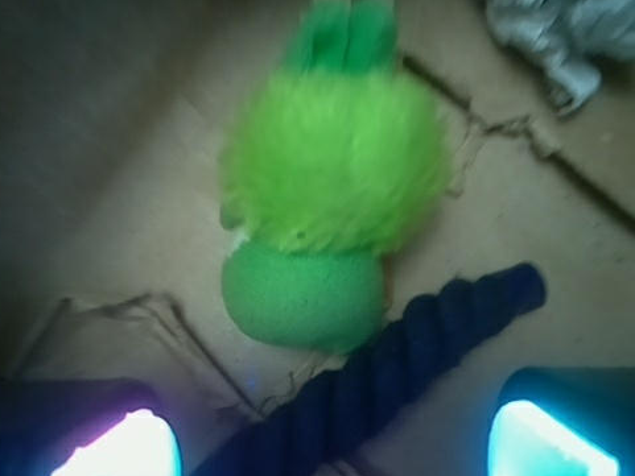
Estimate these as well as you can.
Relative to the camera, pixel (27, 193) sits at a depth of 4 in.
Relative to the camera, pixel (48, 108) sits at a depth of 4 in.
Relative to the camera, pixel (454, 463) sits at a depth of 4 in.
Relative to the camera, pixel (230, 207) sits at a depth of 4 in.
